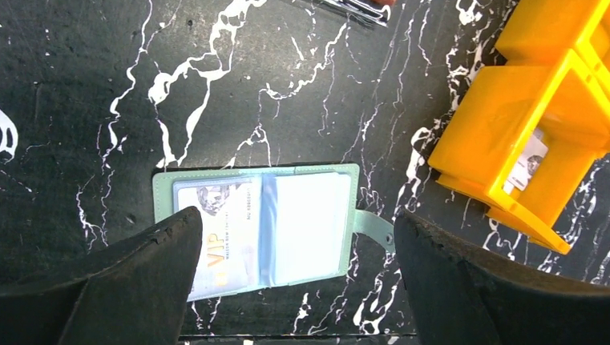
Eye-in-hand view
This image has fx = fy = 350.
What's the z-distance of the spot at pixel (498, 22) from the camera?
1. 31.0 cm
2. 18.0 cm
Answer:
1
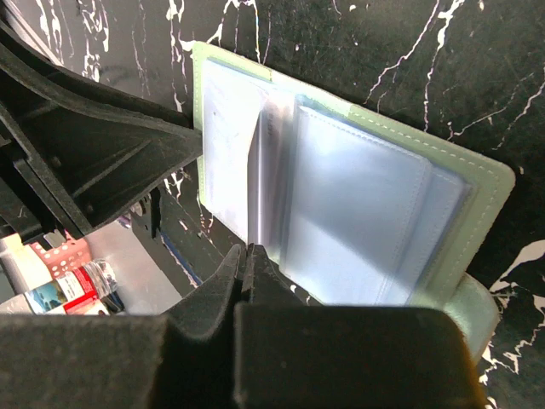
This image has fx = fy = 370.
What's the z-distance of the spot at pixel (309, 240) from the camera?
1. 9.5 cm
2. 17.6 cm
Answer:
2
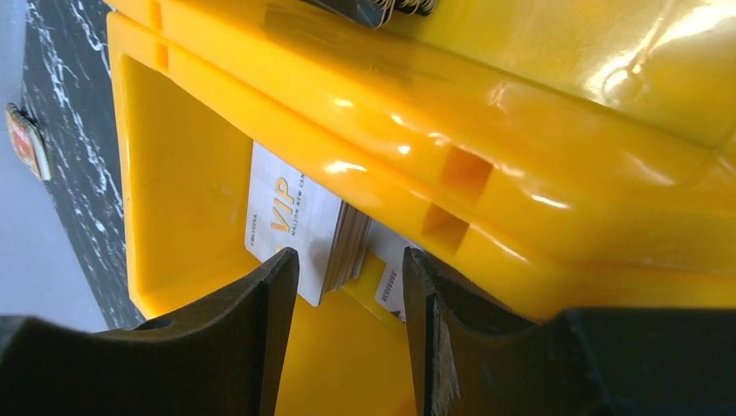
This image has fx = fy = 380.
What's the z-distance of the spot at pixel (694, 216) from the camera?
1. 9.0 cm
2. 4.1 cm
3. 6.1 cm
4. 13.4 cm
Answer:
3
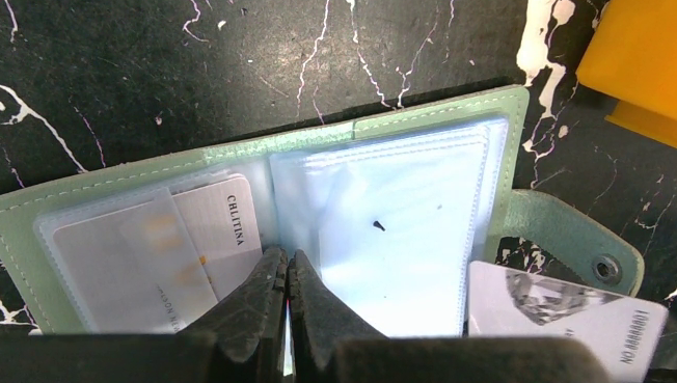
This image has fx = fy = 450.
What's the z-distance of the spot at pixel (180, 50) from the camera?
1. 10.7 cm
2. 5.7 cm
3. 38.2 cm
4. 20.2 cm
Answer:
1
